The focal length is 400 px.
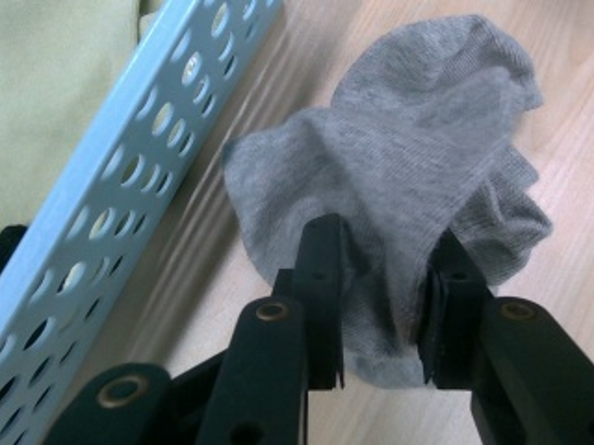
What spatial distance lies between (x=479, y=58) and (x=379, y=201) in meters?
0.079

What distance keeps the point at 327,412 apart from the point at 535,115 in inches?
6.01

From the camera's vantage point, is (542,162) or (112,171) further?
(542,162)

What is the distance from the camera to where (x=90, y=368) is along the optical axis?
0.155m

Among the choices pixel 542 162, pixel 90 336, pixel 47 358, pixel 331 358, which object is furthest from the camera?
pixel 542 162

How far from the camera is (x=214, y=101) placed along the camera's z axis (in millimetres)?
141

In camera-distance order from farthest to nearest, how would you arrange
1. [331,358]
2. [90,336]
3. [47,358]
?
1. [90,336]
2. [47,358]
3. [331,358]

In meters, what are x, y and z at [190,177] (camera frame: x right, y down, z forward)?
(-0.040, -0.017, 0.158)

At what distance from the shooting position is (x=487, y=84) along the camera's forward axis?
12.3 cm

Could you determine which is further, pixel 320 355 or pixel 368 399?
pixel 368 399

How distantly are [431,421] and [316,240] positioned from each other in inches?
4.51

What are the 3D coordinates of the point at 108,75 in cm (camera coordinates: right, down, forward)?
(-6.1, -4.8, 13.7)

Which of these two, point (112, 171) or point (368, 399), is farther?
point (368, 399)

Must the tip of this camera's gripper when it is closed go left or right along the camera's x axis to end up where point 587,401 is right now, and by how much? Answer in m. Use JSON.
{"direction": "right", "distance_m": 0.018}

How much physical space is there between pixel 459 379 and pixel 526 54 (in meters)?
0.118

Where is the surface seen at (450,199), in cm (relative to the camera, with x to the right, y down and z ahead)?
(3.6, -0.5, 9.2)

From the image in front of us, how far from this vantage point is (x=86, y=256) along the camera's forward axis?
105mm

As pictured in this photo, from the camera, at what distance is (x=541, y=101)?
0.475 feet

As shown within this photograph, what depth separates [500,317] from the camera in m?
0.069

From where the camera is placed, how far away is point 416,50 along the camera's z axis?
0.430ft

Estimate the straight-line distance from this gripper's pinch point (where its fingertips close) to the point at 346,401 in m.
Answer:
0.080

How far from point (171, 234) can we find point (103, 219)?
4.8cm

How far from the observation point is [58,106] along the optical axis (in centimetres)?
14.6

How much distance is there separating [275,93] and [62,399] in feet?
0.454

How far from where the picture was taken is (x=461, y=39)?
0.443 feet

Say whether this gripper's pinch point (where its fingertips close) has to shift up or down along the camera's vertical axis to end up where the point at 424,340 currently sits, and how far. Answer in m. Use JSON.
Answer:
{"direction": "down", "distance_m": 0.018}

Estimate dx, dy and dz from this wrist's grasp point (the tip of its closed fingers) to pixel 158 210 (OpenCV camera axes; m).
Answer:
(-0.068, -0.012, 0.034)
